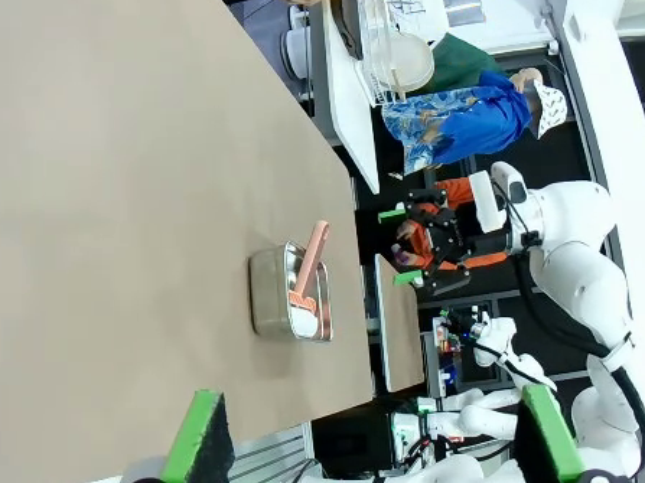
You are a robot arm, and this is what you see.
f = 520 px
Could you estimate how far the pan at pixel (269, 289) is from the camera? about 25.3 in
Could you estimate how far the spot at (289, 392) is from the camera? about 28.6 in
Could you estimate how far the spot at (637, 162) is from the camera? about 171.1 in
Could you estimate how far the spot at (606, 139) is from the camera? about 176.8 in
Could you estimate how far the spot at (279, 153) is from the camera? about 33.6 in
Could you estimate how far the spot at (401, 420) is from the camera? about 81.7 in
